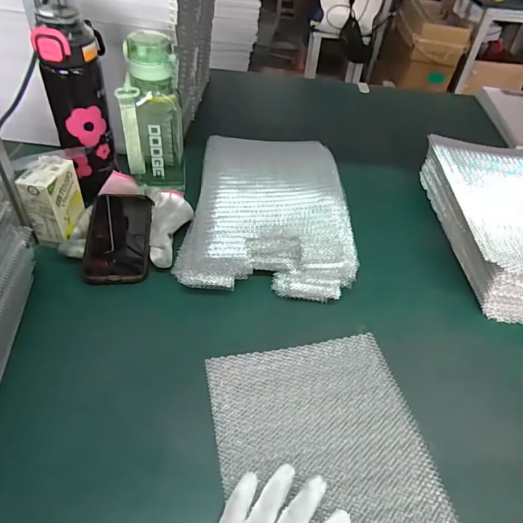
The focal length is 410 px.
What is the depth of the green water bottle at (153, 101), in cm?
59.5
